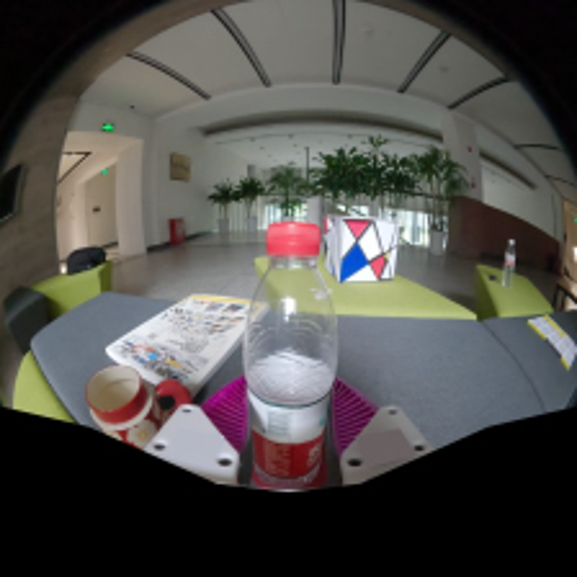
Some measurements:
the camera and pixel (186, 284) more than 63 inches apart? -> Yes
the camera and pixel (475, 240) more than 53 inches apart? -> Yes
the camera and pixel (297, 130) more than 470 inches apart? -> No
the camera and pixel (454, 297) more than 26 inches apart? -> Yes
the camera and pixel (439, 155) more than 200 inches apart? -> No
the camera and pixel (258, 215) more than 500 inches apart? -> No
